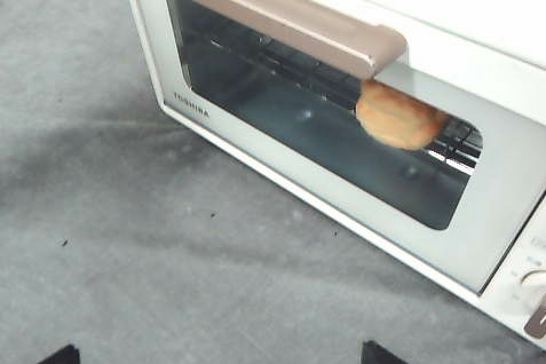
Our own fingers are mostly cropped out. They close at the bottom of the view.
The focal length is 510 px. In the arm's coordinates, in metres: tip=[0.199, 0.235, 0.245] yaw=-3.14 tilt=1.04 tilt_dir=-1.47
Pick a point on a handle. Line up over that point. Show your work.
Handle: pixel (359, 48)
Going straight down, the gripper lands: below the picture
Error right in the picture: about 0.055 m
Error up in the picture: about 0.149 m
Picture right, in the arm's axes = (cos(yaw), sin(yaw)) = (cos(-3.14), sin(-3.14)) = (-1.000, -0.002)
Picture up, in the arm's axes = (-sin(yaw), cos(yaw)) = (0.002, -1.000)
Move = error right * picture right + error up * picture up = 0.055 * (-1.000, -0.002) + 0.149 * (0.002, -1.000) = (-0.055, -0.149) m
New position = tip + move = (0.199, 0.235) + (-0.055, -0.149) = (0.144, 0.086) m
Distance to move = sqrt((-0.055)^2 + (-0.149)^2) = 0.159 m
Already lined up (within 0.02 m)? 0.159 >= 0.02, so no
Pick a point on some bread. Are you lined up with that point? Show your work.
Bread: pixel (392, 117)
Going straight down, the gripper lands: below the picture
Error right in the picture: about 0.084 m
Error up in the picture: about 0.189 m
Picture right, in the arm's axes = (cos(yaw), sin(yaw)) = (cos(-3.14), sin(-3.14)) = (-1.000, -0.002)
Picture up, in the arm's axes = (-sin(yaw), cos(yaw)) = (0.002, -1.000)
Move = error right * picture right + error up * picture up = 0.084 * (-1.000, -0.002) + 0.189 * (0.002, -1.000) = (-0.084, -0.189) m
New position = tip + move = (0.199, 0.235) + (-0.084, -0.189) = (0.115, 0.046) m
Distance to move = sqrt((-0.084)^2 + (-0.189)^2) = 0.207 m
Lined up (within 0.02 m)? 0.207 >= 0.02, so no
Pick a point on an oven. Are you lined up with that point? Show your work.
Oven: pixel (422, 135)
Going straight down, the gripper lands: below the picture
Error right in the picture: about 0.100 m
Error up in the picture: about 0.178 m
Picture right, in the arm's axes = (cos(yaw), sin(yaw)) = (cos(-3.14), sin(-3.14)) = (-1.000, -0.002)
Picture up, in the arm's axes = (-sin(yaw), cos(yaw)) = (0.002, -1.000)
Move = error right * picture right + error up * picture up = 0.100 * (-1.000, -0.002) + 0.178 * (0.002, -1.000) = (-0.100, -0.178) m
New position = tip + move = (0.199, 0.235) + (-0.100, -0.178) = (0.099, 0.057) m
Distance to move = sqrt((-0.100)^2 + (-0.178)^2) = 0.204 m
Lined up (within 0.02 m)? 0.204 >= 0.02, so no
